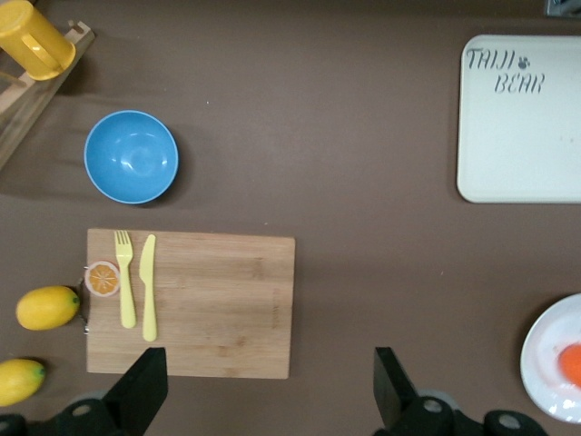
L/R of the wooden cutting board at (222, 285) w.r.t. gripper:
left
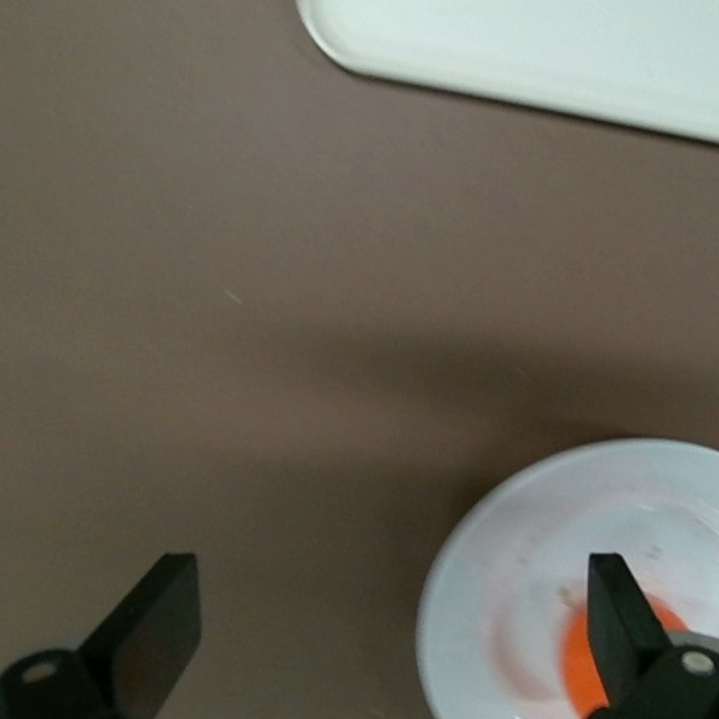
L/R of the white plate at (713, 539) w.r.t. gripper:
right
